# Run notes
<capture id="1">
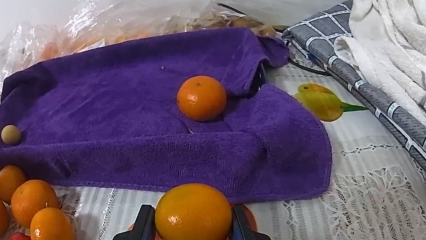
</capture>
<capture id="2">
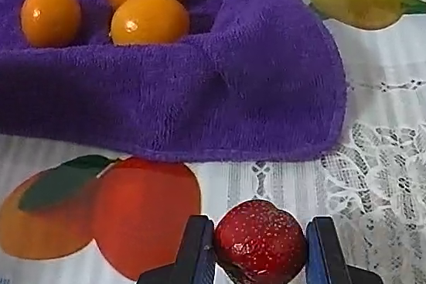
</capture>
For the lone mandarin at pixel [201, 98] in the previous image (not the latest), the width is 1.6in.
